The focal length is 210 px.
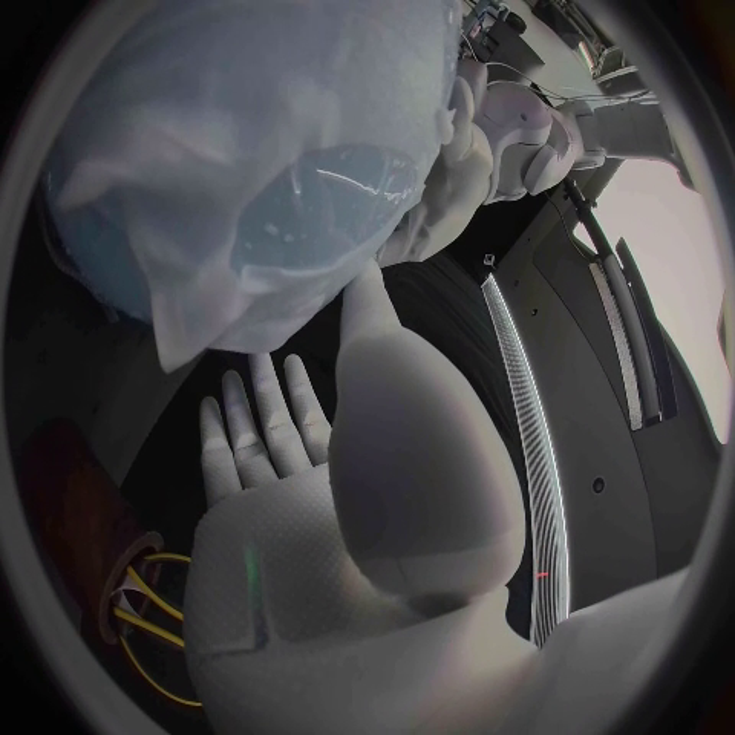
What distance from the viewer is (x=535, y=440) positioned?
1020mm

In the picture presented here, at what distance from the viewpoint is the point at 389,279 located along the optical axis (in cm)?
114.4
